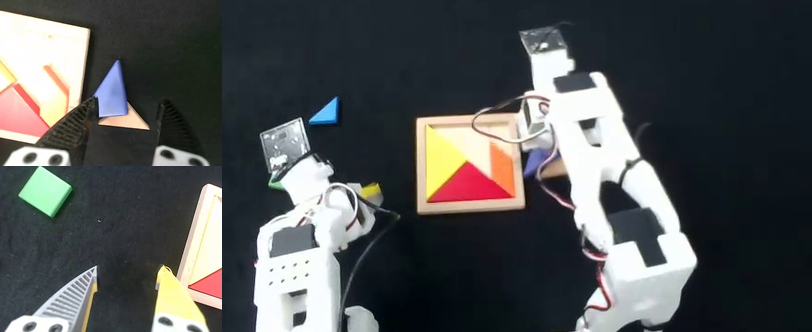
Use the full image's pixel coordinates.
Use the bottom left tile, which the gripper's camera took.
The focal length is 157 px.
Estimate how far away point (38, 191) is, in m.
0.149
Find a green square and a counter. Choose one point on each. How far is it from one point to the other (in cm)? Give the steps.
Green square: pixel (45, 191), depth: about 15.0 cm
Counter: pixel (121, 218), depth: about 16.2 cm
Offset across the image: about 7.6 cm
Depth offset = 16.2 - 15.0 = 1.2 cm
Straight-line distance = sqrt(offset across the image^2 + depth offset^2) = sqrt(7.6^2 + 1.2^2) = 7.7 cm
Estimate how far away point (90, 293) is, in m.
0.105
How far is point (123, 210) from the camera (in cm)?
16.3
